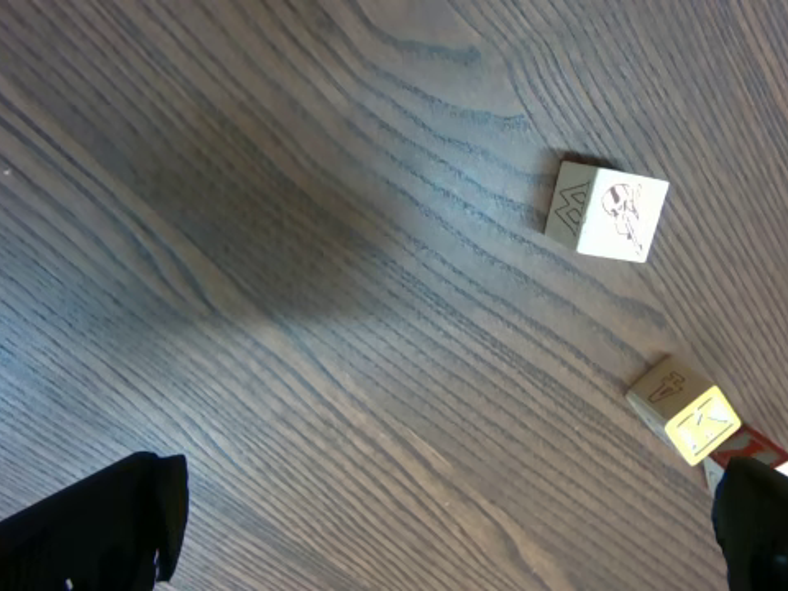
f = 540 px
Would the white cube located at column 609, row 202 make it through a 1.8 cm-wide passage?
No.
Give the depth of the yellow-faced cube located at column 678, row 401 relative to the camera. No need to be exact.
Approximately 23 cm.
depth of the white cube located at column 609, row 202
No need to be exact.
Approximately 19 cm.
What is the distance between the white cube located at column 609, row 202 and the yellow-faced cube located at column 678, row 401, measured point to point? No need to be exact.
Approximately 10 cm.
